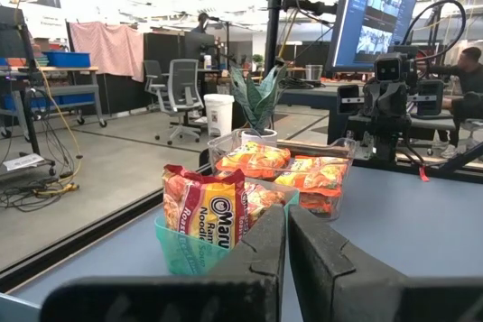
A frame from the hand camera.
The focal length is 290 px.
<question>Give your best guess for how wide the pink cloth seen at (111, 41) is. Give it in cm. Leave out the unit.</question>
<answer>115.5</answer>
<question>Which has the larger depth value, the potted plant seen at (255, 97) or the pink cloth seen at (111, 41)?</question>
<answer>pink cloth</answer>
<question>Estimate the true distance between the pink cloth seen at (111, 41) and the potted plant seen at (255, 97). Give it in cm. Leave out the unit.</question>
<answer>550.5</answer>
